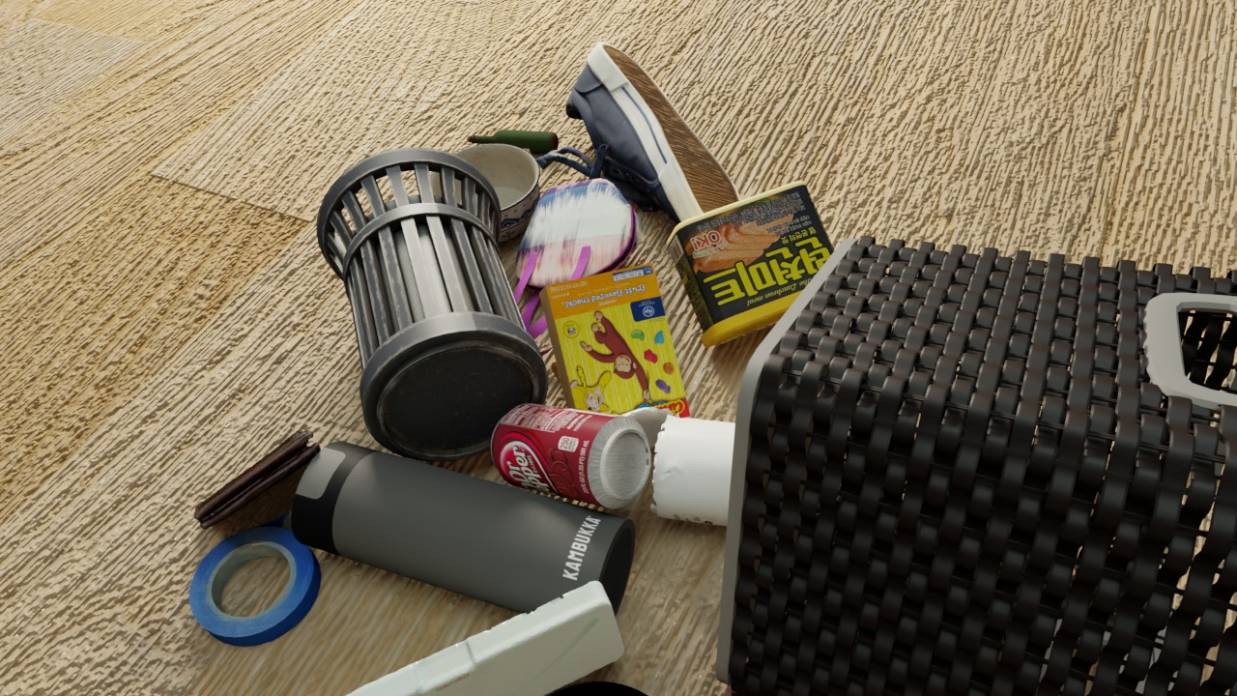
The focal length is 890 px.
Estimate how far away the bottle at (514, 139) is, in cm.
100.0
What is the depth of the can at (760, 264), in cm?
76.8
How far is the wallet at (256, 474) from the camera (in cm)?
68.3
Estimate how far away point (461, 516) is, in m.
0.601
